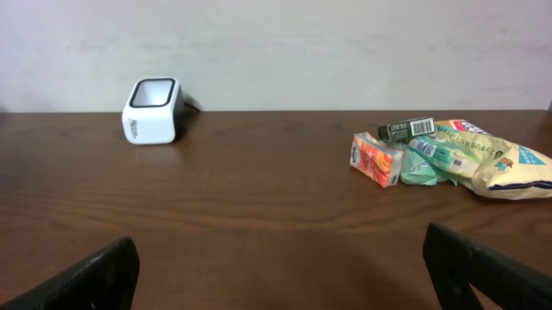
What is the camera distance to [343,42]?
0.540m

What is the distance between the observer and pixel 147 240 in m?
0.312

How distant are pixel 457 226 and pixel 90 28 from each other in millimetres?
700

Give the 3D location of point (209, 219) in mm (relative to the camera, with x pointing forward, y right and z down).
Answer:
(339, -78, 79)

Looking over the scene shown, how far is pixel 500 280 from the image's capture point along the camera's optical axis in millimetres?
62

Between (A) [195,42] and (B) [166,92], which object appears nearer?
(B) [166,92]

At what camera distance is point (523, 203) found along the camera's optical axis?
350 millimetres

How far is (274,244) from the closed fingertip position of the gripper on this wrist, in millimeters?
218

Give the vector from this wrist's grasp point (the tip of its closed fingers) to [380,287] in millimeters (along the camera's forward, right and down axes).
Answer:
(164, 100, 90)

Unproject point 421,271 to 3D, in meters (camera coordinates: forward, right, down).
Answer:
(0.272, 0.145, 0.116)

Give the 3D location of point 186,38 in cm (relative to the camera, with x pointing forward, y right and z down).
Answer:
(54.9, -17.1, -22.8)

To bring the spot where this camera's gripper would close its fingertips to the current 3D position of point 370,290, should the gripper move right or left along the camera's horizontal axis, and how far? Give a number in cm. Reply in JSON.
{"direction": "right", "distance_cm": 9.0}

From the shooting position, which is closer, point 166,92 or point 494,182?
point 494,182

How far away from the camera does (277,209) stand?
351 millimetres

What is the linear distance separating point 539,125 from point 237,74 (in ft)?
1.964

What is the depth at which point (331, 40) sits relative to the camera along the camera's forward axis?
538mm

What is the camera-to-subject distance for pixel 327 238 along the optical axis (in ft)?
1.017

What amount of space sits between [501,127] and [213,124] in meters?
0.560

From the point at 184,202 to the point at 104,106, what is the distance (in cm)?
41.7

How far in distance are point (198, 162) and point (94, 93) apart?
1.179 feet

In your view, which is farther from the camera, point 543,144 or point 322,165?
point 543,144

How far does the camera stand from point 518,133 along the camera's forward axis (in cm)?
50.8

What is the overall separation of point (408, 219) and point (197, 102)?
0.478m

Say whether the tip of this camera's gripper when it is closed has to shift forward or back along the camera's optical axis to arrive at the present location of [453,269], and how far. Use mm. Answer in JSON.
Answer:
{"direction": "back", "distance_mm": 17}

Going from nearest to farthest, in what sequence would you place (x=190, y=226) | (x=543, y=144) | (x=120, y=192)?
(x=190, y=226)
(x=120, y=192)
(x=543, y=144)

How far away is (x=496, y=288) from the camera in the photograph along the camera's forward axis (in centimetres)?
6.3

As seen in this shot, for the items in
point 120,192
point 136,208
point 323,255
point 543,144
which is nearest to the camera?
point 323,255
